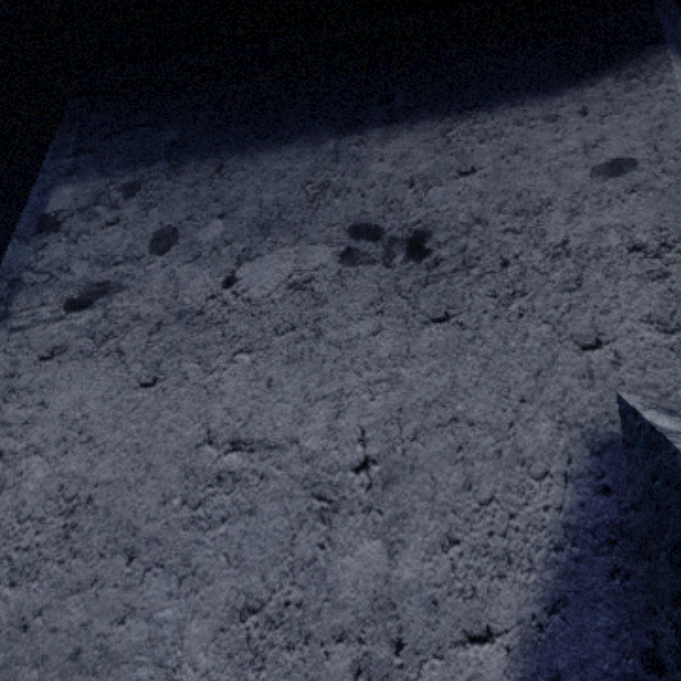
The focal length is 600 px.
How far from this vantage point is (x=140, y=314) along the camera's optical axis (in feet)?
9.41

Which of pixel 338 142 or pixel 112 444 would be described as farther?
pixel 338 142

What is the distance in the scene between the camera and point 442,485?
2057mm

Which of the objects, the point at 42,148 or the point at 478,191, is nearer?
the point at 478,191

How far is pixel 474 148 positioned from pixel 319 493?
5.24ft

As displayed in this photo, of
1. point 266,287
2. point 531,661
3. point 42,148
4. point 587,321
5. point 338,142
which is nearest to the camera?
point 531,661

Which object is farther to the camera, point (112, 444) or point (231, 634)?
point (112, 444)

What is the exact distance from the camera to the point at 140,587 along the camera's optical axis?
2318mm

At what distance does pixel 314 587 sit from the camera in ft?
6.85

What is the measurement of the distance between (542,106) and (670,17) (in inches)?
34.6

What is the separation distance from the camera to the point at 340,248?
2.63m

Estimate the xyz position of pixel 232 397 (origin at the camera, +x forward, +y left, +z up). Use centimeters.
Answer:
(251, 40, -21)

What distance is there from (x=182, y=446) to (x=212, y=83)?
206cm

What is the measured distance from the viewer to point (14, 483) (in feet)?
8.89

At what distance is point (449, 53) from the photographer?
2.91 metres

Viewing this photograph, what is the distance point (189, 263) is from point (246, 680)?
5.57ft

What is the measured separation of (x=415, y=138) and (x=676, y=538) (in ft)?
6.50

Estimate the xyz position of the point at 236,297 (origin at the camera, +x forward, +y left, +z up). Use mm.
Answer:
(2719, 427, 202)

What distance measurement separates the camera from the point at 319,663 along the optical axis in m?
1.99

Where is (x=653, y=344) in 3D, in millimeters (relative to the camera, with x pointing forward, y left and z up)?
(1969, -1097, -12)

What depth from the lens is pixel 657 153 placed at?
7.41 ft

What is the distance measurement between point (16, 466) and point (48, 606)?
0.60 meters

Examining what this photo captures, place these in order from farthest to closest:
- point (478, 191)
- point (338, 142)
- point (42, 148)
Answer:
point (42, 148)
point (338, 142)
point (478, 191)
